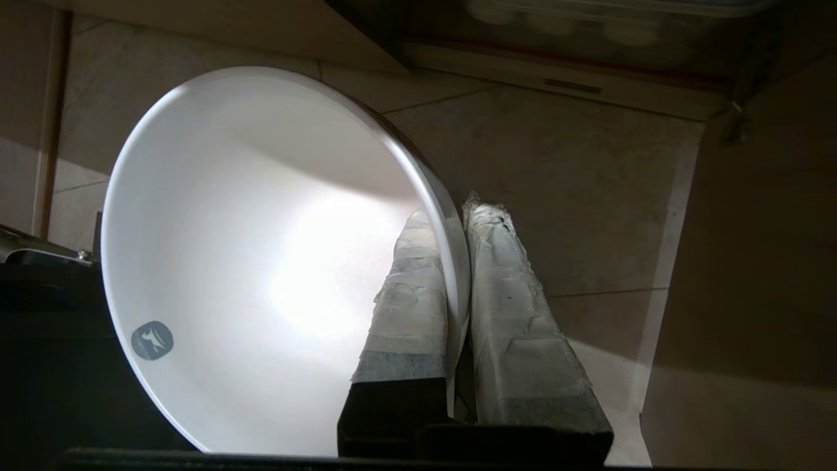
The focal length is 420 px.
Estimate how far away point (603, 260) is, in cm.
62.8
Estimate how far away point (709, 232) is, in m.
0.437
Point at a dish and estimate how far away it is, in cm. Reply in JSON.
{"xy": [262, 261], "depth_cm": 15.9}
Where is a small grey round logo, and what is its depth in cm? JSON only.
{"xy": [151, 341], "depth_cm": 13.8}
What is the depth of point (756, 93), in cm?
39.3
